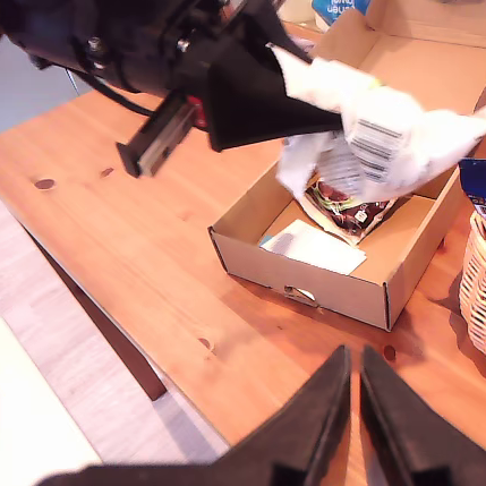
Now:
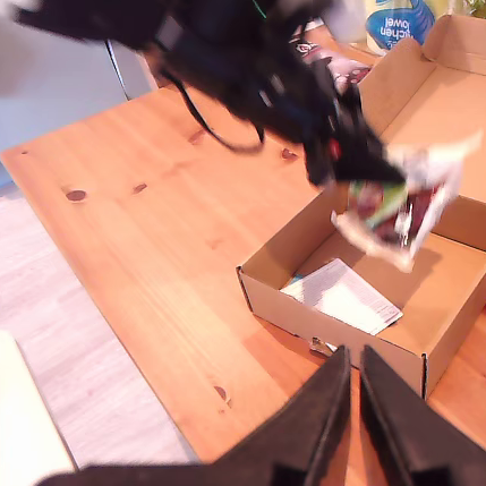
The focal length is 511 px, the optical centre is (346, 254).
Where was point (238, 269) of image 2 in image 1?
[210, 229]
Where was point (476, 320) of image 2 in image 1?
[432, 258]
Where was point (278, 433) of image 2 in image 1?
on the gripper
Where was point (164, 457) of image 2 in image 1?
[154, 443]
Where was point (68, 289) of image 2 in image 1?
[39, 293]
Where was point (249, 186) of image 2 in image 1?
[213, 161]
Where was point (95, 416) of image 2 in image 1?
[80, 412]
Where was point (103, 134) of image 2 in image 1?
[64, 125]
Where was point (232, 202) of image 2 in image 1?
[198, 177]
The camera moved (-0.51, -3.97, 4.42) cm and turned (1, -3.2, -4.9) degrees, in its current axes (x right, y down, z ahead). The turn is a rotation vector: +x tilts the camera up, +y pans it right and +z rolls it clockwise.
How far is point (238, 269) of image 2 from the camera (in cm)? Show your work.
Match in image 1: (210, 229)
Lens distortion: small
With the camera's turn undone = (210, 229) rotated by (-1, 3.2, 4.9) degrees = (242, 228)
Disparity in y = 228 - 269 = -41 px
Pixels from centre = 228 - 254 = -26 px
Depth = (focal length * move down - pixels from centre * move ahead) / disparity = (511 * (-3.97) - (-26) * 4.42) / (-41) = (-2028.67 - (-114.92)) / (-41) = -1913.75 / (-41) = 46.7 cm
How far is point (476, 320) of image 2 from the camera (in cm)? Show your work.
Match in image 1: (432, 258)
Lens distortion: small
With the camera's turn undone = (432, 258) rotated by (-1, 3.2, 4.9) degrees = (461, 276)
Disparity in y = 276 - 320 = -44 px
Pixels from centre = 276 - 254 = 22 px
Depth = (focal length * move down - pixels from centre * move ahead) / disparity = (511 * (-3.97) - 22 * 4.42) / (-44) = (-2028.67 - 97.24) / (-44) = -2125.91 / (-44) = 48.3 cm
